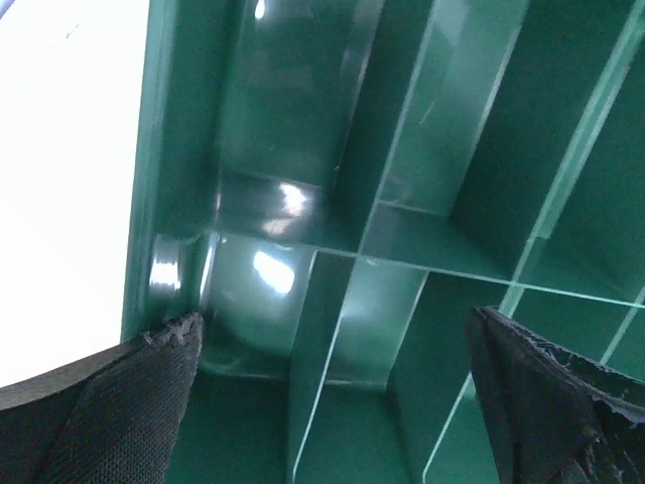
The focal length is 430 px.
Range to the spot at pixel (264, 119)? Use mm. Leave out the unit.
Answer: 185
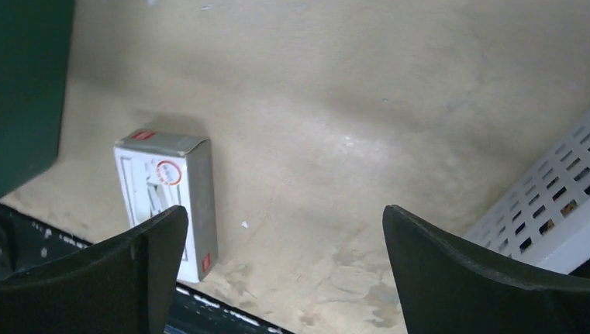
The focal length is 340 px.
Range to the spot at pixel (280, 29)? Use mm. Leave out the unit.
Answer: 194
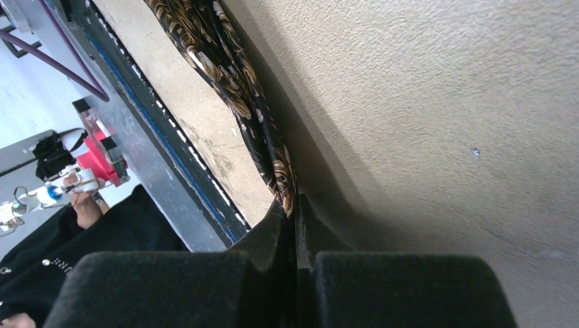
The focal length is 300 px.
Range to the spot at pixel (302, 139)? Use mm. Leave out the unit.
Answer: 134
